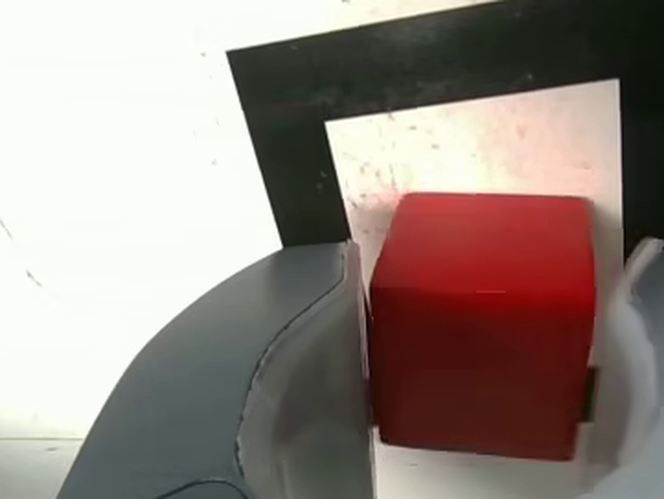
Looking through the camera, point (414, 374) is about 13.0 centimetres away.
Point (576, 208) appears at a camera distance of 14.9 centimetres.
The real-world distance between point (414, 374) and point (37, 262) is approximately 12.2 centimetres.
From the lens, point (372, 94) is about 15.6 centimetres away.
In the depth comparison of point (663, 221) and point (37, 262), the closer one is point (663, 221).
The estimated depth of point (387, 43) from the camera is 15.0 centimetres.
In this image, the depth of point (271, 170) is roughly 17.0 centimetres.
